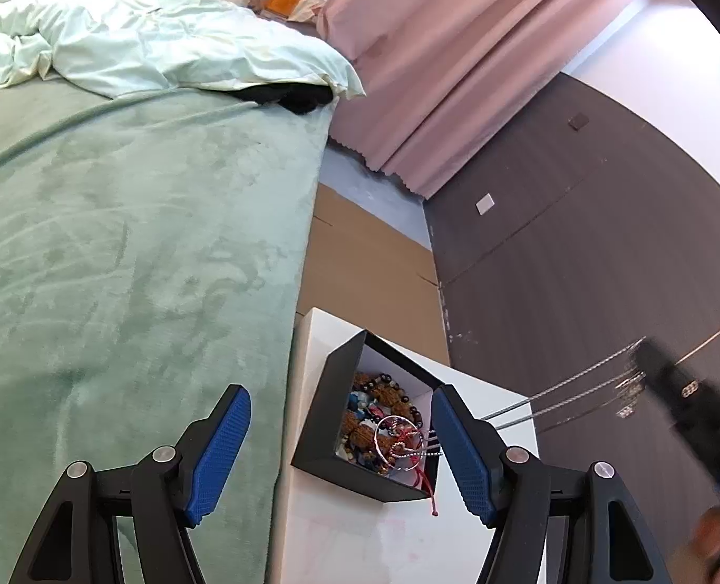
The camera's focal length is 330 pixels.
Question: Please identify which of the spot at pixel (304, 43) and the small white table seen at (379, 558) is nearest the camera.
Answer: small white table seen at (379, 558)

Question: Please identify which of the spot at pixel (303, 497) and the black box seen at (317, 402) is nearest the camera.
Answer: spot at pixel (303, 497)

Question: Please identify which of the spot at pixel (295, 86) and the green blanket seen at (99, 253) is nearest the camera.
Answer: green blanket seen at (99, 253)

